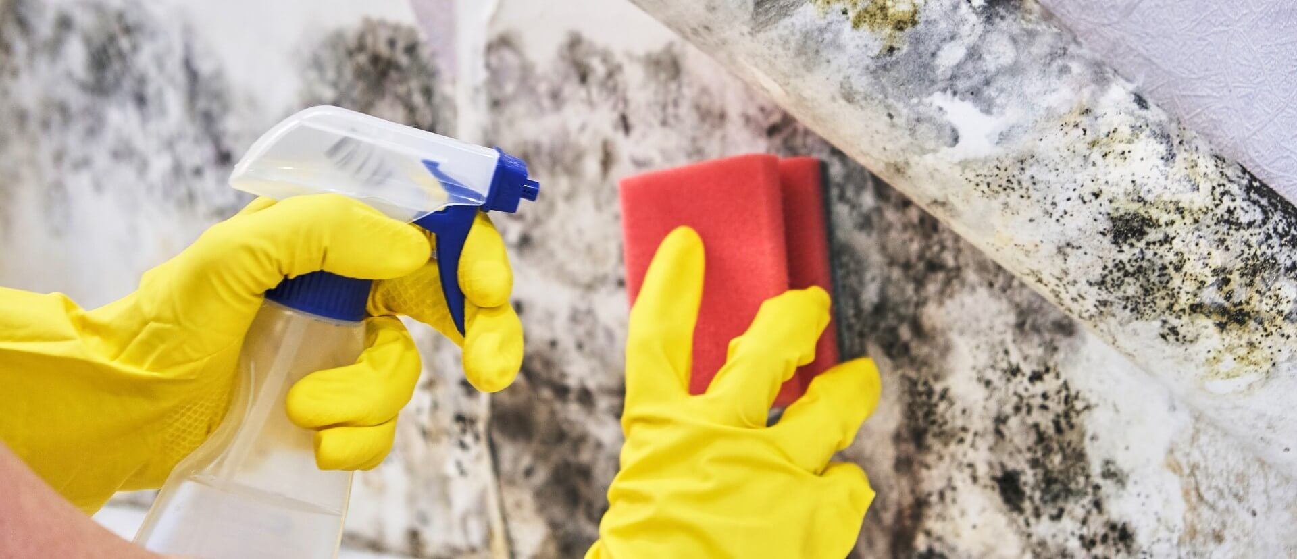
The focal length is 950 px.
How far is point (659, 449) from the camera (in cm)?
35.7
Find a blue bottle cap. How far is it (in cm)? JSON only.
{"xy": [324, 295], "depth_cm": 29.2}
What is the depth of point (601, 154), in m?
0.445
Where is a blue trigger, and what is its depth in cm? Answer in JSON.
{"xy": [463, 218], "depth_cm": 29.6}
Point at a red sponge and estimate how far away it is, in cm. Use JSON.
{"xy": [735, 243], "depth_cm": 39.0}
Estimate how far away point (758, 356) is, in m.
0.362
